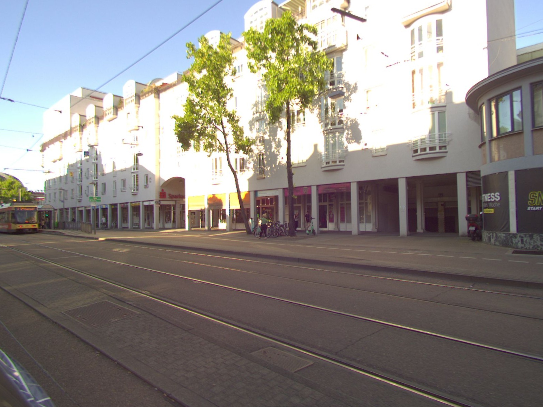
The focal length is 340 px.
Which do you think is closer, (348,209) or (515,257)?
(515,257)

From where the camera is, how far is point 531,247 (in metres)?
12.0

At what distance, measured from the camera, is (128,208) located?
4527 centimetres

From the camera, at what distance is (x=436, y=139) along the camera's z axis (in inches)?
734

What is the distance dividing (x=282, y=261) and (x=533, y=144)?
33.1ft

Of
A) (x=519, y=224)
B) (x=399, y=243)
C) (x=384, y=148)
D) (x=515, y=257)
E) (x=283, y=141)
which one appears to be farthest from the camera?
(x=283, y=141)

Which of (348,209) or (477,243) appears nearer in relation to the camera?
(477,243)

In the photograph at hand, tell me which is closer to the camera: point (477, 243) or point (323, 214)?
point (477, 243)

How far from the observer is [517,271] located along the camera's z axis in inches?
319

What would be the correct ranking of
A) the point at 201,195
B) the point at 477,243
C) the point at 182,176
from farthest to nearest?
1. the point at 182,176
2. the point at 201,195
3. the point at 477,243

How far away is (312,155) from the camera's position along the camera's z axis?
24.7 meters

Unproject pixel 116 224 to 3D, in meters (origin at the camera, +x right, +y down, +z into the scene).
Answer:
(-25.20, 3.28, 56.26)

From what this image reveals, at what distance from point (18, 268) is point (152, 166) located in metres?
31.7

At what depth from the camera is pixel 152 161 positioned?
4106cm

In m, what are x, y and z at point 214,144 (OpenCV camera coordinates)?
(-4.44, -4.48, 26.76)

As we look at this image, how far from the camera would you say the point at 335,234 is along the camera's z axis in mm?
26392

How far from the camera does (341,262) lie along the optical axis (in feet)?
33.4

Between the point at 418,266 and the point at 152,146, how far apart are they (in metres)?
37.9

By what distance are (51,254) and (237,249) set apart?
351 inches

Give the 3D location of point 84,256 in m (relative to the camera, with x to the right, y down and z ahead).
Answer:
(-8.14, 2.27, 15.10)

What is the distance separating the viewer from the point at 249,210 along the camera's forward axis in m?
29.4

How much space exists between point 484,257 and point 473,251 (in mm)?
1767

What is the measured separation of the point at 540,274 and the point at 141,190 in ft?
138
